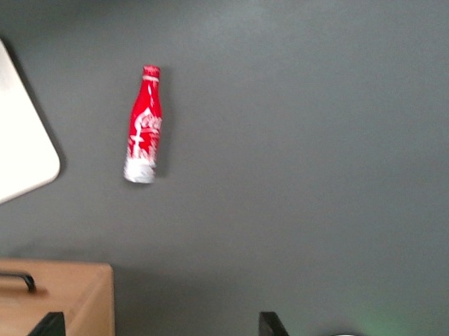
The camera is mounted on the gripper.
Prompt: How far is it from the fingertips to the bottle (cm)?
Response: 42.0

